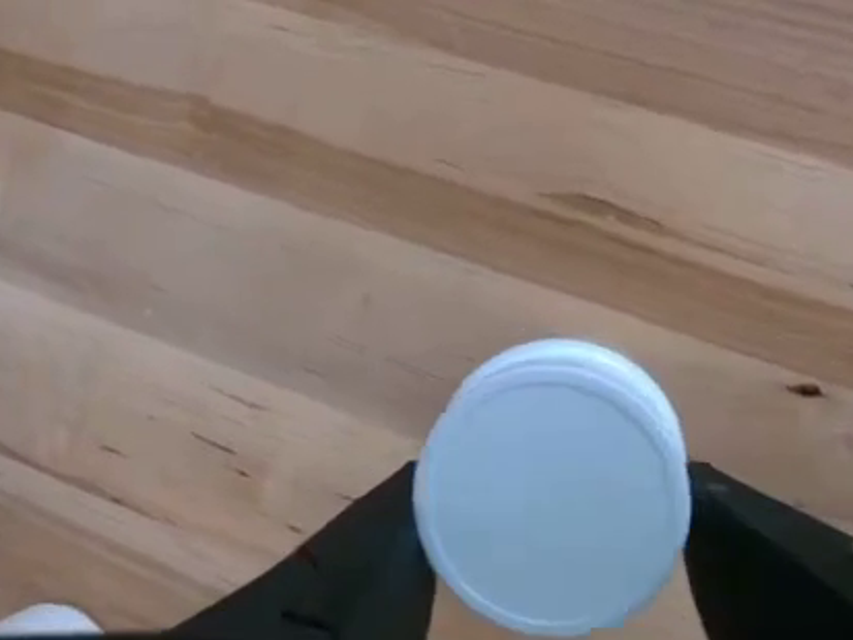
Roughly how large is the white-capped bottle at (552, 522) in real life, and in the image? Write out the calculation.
Real size ≈ 3.7 cm
Endpoints: (552, 339), (552, 634)
Size in the image = 634 − 339 = 295 px
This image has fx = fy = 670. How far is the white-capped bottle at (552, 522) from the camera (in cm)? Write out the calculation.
Depth = focal length × real size ÷ size in the image = 670 × 3.7 ÷ 295 = 8.4 cm
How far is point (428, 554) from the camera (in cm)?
8.5
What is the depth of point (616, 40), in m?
0.146
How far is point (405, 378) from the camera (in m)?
0.160
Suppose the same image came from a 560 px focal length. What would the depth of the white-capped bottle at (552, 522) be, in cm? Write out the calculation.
Depth = focal length × real size ÷ size in the image = 560 × 3.7 ÷ 295 = 7.0 cm
